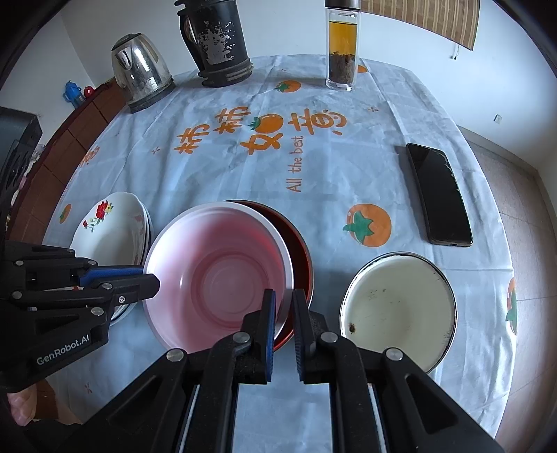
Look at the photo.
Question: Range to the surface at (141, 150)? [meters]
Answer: The surface at (141, 150) sits about 0.334 m away.

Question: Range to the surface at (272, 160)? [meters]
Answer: The surface at (272, 160) sits about 0.274 m away.

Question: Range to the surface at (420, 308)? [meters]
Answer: The surface at (420, 308) sits about 0.164 m away.

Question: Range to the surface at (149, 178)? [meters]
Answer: The surface at (149, 178) sits about 0.292 m away.

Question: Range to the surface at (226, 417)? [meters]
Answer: The surface at (226, 417) sits about 0.041 m away.

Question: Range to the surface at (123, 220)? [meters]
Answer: The surface at (123, 220) sits about 0.231 m away.

